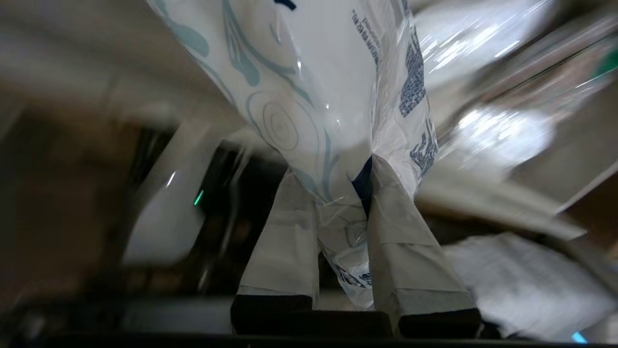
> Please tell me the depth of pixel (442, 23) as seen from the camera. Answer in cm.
Pixel (442, 23) sits about 44.1 cm away.
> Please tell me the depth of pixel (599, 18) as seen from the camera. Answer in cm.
Pixel (599, 18) sits about 45.1 cm away.
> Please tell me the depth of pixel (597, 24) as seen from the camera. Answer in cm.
Pixel (597, 24) sits about 45.6 cm away.
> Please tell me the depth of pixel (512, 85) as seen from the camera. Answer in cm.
Pixel (512, 85) sits about 52.8 cm away.
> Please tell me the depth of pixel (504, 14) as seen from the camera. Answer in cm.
Pixel (504, 14) sits about 47.1 cm away.
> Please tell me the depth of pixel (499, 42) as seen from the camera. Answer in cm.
Pixel (499, 42) sits about 50.4 cm away.
